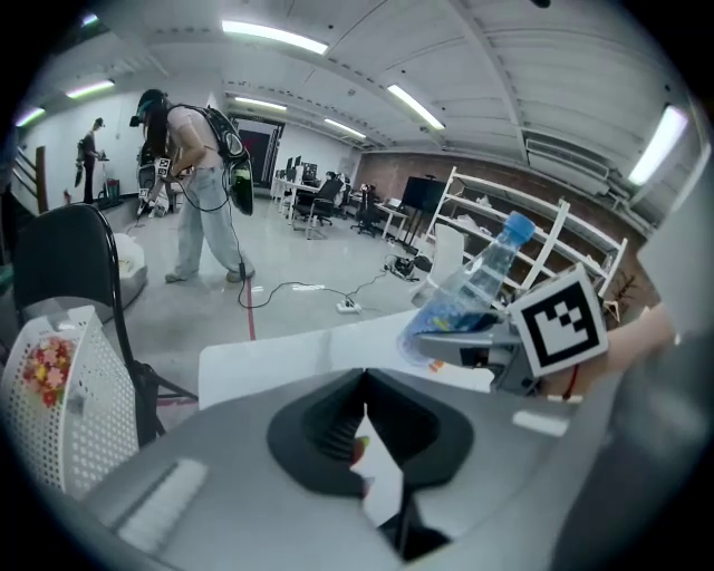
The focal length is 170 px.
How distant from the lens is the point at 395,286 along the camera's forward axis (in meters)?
2.019

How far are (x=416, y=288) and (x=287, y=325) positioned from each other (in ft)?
2.864

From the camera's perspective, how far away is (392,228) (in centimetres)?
447.3

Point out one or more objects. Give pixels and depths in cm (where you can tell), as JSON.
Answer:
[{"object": "white basket", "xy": [55, 414]}, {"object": "person", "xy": [189, 189]}, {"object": "bottle", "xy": [475, 286], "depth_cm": 16.5}]

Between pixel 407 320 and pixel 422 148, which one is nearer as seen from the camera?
pixel 407 320

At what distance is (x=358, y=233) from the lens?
379.7 centimetres

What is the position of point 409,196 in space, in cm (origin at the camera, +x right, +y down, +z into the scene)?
(112.6, -212.9, 365.0)

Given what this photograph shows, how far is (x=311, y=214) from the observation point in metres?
2.258

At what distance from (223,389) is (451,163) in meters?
4.795

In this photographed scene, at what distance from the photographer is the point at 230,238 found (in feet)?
3.282

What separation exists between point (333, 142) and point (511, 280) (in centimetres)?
588.9

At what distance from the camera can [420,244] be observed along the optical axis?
3675 mm

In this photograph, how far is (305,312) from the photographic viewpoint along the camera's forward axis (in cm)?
117.1

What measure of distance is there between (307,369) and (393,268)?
82.81 inches

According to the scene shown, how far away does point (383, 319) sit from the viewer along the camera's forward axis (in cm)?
66.9

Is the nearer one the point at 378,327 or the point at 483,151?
the point at 378,327

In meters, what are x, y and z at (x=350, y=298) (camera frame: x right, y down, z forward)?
(-0.104, 0.109, 1.500)

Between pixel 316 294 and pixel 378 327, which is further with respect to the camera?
pixel 316 294
